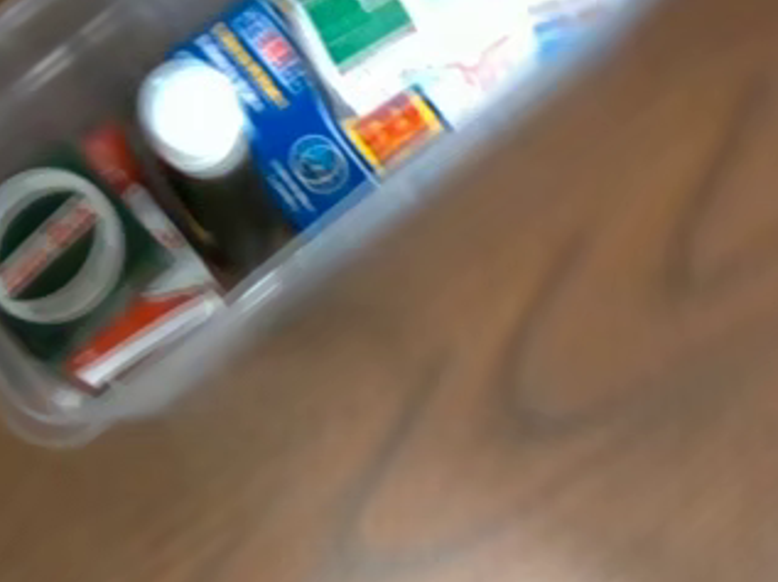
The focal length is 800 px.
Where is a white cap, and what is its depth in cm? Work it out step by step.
Pixel: (192, 109)
Edge pixels: (174, 62), (212, 177)
Span in the image = √((212 - 174)² + (177 - 62)²) = 121 px
Physical span ≈ 3.6 cm
Distance from the camera = focal length · physical span / span in the image = 800 · 3.6 / 121 = 23.8 cm
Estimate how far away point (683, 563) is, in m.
0.33
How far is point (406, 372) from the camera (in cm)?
34.6
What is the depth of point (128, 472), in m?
0.35
